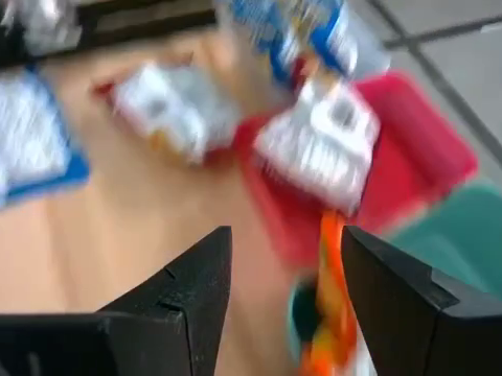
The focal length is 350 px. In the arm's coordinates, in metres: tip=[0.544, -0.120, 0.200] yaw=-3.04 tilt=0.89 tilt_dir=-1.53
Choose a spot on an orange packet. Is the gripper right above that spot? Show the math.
Orange packet: pixel (328, 298)
Where the gripper would land: (259, 330)
Offset right in the picture ≈ 0.039 m
Offset up in the picture ≈ 0.010 m
Picture right, in the arm's axes = (cos(yaw), sin(yaw)) = (cos(-3.04), sin(-3.04)) = (-0.995, -0.101)
Picture up, in the arm's axes = (-sin(yaw), cos(yaw)) = (0.101, -0.995)
Move = offset right × picture right + offset up × picture up = 0.039 × (-0.995, -0.101) + 0.010 × (0.101, -0.995) = (-0.038, -0.014) m
New position = tip + move = (0.544, -0.120) + (-0.038, -0.014) = (0.506, -0.134) m
Distance to move = √((-0.038)² + (-0.014)²) = 0.040 m
Lined up (within 0.02 m)? 0.040 ≥ 0.02, so no
